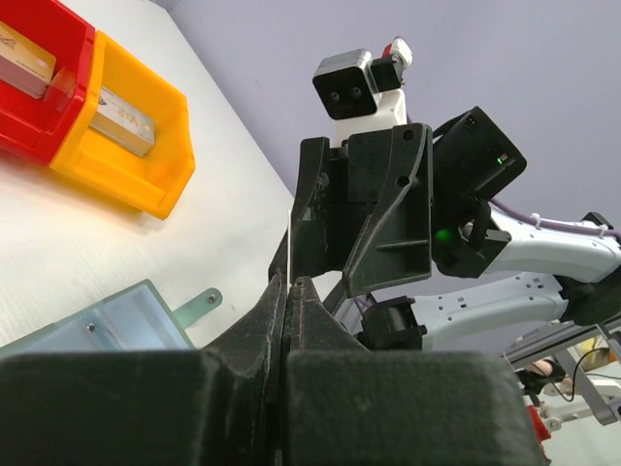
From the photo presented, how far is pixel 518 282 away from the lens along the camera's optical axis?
506 millimetres

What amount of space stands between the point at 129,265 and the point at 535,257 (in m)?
0.42

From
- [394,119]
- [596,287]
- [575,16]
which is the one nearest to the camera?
[394,119]

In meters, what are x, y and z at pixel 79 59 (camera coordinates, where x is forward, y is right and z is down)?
(0.361, -0.225, -0.171)

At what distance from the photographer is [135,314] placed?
0.34 metres

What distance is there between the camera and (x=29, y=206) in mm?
322

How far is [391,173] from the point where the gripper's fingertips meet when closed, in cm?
11.8

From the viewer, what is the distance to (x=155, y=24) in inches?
29.17

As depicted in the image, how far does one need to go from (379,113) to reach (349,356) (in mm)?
270

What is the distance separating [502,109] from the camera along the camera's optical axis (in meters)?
0.69

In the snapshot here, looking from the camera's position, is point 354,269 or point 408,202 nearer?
point 354,269

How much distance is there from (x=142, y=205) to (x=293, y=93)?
51.6cm

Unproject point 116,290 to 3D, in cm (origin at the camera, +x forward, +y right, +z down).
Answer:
(34.7, -18.0, 4.9)

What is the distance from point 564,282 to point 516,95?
374 mm

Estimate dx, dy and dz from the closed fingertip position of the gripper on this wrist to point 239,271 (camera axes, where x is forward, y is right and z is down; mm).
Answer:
(369, -94, 27)

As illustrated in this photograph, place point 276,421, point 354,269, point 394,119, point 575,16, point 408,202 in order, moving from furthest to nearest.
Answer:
point 575,16, point 394,119, point 408,202, point 354,269, point 276,421

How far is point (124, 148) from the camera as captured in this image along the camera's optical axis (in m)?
0.46

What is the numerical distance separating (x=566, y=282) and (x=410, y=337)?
20.8cm

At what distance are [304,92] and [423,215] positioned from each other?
636 mm

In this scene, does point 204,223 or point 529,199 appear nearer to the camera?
point 204,223

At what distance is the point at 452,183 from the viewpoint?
312mm

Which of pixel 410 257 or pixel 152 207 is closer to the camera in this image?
pixel 410 257

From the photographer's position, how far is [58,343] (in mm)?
275

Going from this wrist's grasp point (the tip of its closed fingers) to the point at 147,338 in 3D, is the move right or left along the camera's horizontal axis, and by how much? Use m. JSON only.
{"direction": "left", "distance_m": 0.140}

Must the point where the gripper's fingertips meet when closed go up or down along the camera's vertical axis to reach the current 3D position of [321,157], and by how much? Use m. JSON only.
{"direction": "up", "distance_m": 0.075}

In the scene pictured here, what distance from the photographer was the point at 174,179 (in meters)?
0.42

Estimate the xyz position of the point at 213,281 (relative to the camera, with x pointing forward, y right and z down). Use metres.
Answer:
(0.465, -0.121, 0.053)
